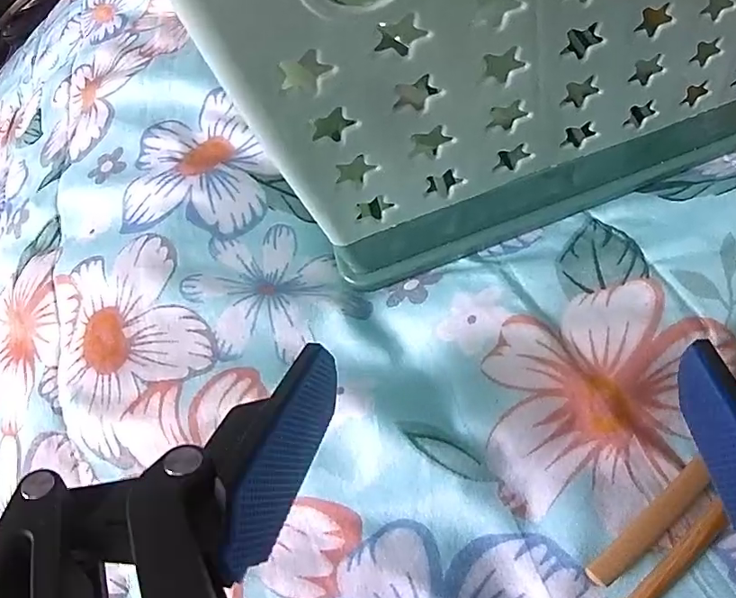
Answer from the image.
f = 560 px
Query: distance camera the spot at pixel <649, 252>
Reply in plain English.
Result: From the lens, the spot at pixel <649, 252> is about 13.5cm away.
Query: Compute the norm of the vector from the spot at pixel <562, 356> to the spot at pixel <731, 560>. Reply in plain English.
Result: A string stretched from the spot at pixel <562, 356> to the spot at pixel <731, 560> would measure 6.7cm.
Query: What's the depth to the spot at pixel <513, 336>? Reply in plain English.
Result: In camera coordinates, the spot at pixel <513, 336> has a depth of 13.6cm.
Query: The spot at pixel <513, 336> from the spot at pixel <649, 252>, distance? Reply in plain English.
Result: A string stretched from the spot at pixel <513, 336> to the spot at pixel <649, 252> would measure 4.4cm.
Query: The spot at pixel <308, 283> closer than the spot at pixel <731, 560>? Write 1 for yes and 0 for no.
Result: 0
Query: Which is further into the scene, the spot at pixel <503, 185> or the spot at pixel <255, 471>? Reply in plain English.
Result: Depth comparison of the spot at pixel <503, 185> and the spot at pixel <255, 471>: the farther is the spot at pixel <503, 185>.
